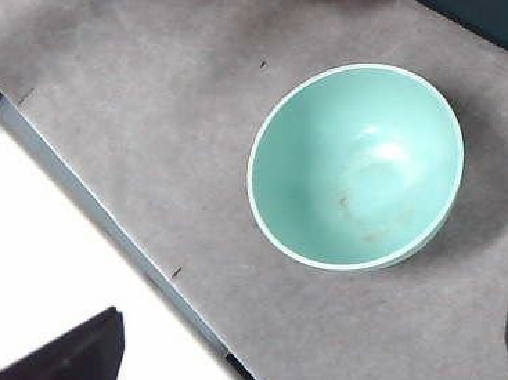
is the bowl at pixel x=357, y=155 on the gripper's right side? yes
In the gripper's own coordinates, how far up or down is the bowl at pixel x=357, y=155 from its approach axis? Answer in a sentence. For the arm to point straight at the bowl at pixel x=357, y=155, its up/down shift in the end effector's frame is 5.8 cm down.
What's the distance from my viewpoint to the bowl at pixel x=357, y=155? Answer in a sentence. As far as I can tell, the bowl at pixel x=357, y=155 is 39.0 cm from the camera.
